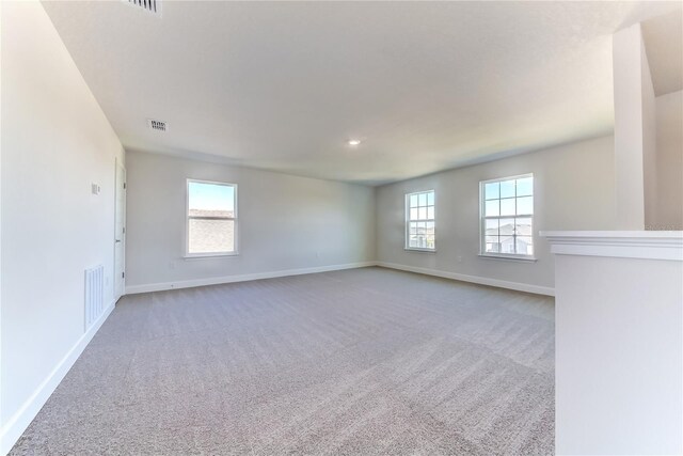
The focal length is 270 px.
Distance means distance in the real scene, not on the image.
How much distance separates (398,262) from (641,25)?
583cm

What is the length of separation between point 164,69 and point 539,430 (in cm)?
353

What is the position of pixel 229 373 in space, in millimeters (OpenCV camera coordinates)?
(-852, 1109, 2027)

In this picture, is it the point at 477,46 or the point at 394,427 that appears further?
the point at 477,46

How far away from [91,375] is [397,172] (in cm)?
555

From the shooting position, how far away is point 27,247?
1.53m

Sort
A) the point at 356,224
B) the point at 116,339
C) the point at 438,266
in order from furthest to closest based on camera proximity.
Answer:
the point at 356,224
the point at 438,266
the point at 116,339

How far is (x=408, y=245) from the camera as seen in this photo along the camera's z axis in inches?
271

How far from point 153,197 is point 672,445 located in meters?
5.77

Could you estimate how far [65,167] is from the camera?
2.03 m

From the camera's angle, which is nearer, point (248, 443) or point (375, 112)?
point (248, 443)

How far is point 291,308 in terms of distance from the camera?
144 inches

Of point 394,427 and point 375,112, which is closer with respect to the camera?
point 394,427

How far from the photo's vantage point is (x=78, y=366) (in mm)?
2082

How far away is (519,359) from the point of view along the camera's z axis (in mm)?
2217

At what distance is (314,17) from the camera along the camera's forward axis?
5.35ft

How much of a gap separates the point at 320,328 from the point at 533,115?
3377mm

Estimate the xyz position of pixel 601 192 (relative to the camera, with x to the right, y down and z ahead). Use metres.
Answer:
(3.65, -0.50, 3.73)

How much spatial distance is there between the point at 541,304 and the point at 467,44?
3.53 meters

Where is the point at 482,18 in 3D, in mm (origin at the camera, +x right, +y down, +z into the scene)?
(870, -1287, 1633)

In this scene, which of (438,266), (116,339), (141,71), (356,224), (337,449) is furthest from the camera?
(356,224)

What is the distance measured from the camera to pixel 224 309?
3.60 meters

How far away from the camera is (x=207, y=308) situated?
3.65 metres
